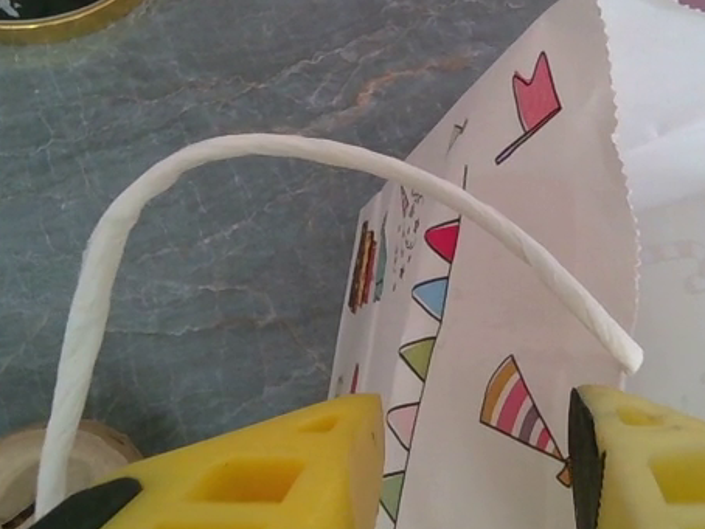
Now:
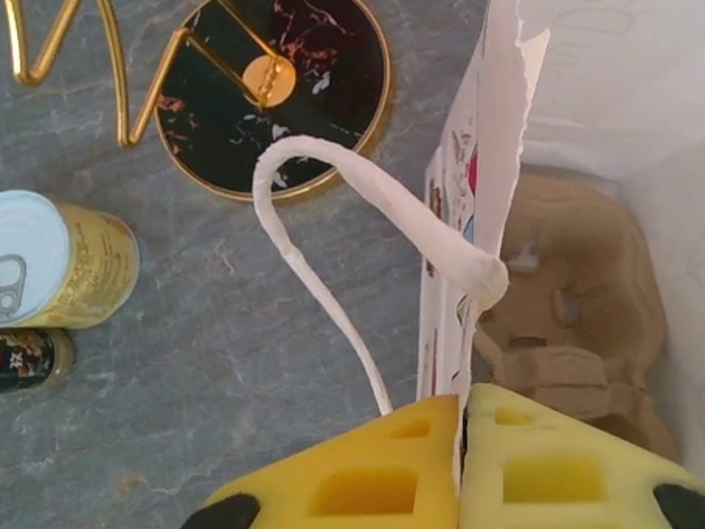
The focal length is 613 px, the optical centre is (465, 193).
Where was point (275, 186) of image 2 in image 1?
[2, 14]
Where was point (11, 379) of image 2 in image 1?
out of view
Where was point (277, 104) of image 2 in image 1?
out of view
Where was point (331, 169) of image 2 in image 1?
[82, 9]
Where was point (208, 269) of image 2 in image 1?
out of view
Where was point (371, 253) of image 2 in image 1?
[125, 114]
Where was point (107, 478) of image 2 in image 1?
out of view
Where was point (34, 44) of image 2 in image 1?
out of view
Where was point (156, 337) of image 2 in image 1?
out of view
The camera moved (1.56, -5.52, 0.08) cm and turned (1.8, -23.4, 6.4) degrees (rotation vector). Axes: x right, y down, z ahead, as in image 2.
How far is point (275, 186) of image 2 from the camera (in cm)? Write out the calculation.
In image 1: (2, 14)
Lens distortion: small
With the camera's turn undone = (2, 14) rotated by (-1.8, 23.4, -6.4) degrees = (305, 96)
Shift in y = 96 - 186 = -90 px
Pixels from centre = 96 - 193 = -97 px
Depth = (focal length * move down - pixels from centre * move ahead) / shift = (613 * (-5.52) - (-97) * 0.08) / (-90) = (-3383.76 - (-7.76)) / (-90) = -3376 / (-90) = 37.5 cm
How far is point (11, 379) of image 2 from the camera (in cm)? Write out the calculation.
In image 1: out of view, so can't triangulate
Estimated depth ≈ 33.4 cm
